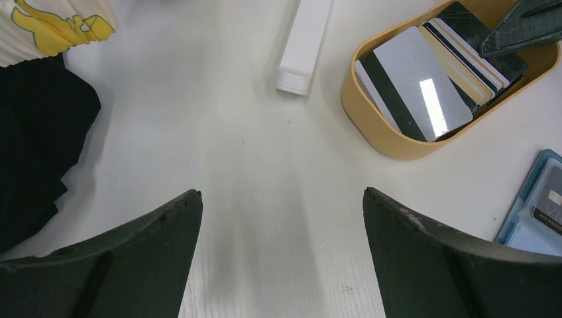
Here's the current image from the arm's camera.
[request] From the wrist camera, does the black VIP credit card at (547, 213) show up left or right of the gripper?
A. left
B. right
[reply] B
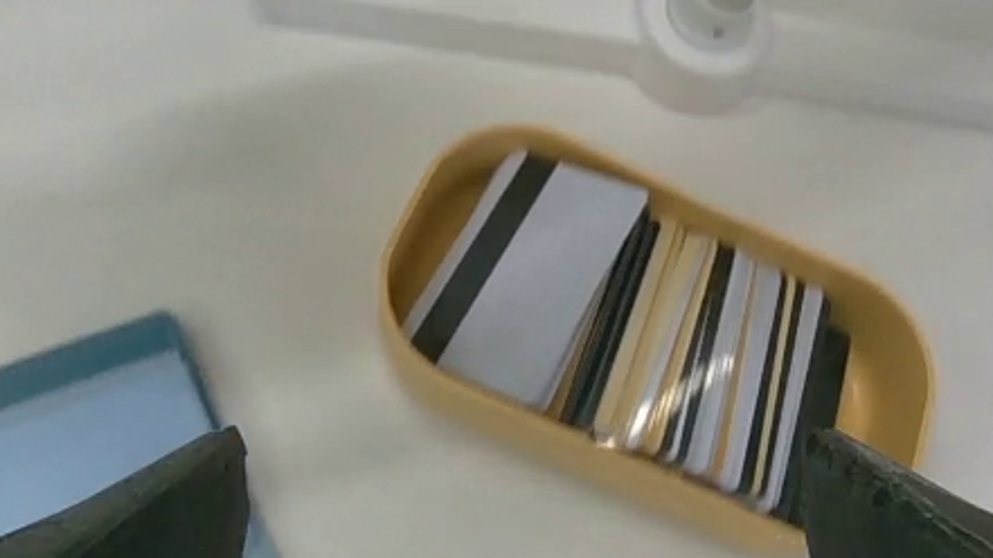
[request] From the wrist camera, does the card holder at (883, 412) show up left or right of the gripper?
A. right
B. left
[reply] A
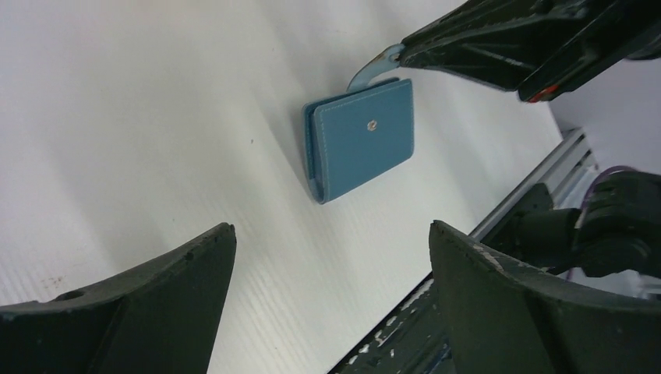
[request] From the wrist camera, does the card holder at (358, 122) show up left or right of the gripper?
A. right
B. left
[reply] A
